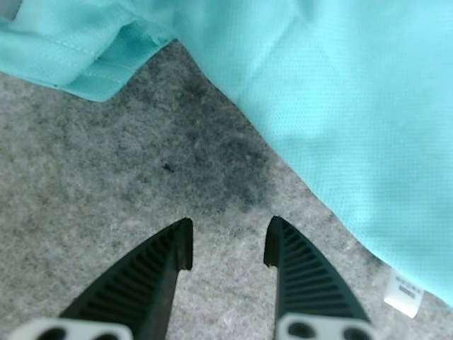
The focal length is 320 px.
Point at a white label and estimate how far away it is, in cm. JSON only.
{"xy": [403, 292], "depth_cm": 14.2}
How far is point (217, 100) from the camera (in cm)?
14.0
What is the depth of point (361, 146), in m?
0.135
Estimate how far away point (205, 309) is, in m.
0.141
